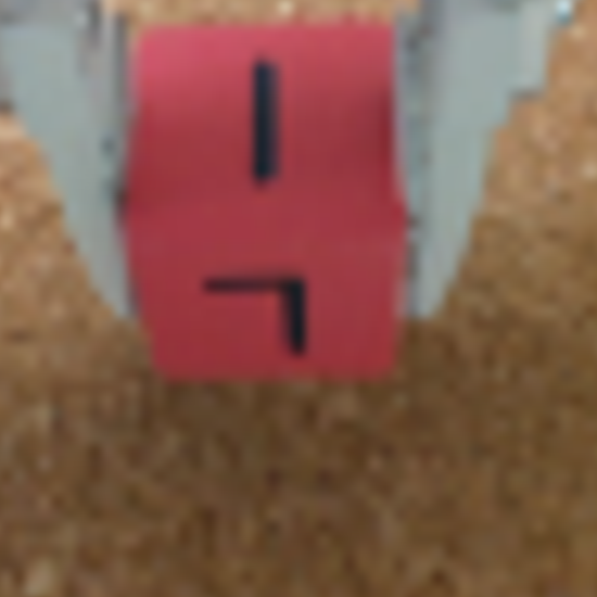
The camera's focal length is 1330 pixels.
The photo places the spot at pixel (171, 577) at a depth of 19.4 cm.
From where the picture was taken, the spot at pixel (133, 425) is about 20.6 cm away.
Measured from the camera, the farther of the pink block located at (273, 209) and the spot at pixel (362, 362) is the spot at pixel (362, 362).
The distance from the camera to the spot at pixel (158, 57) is 17.4 cm.
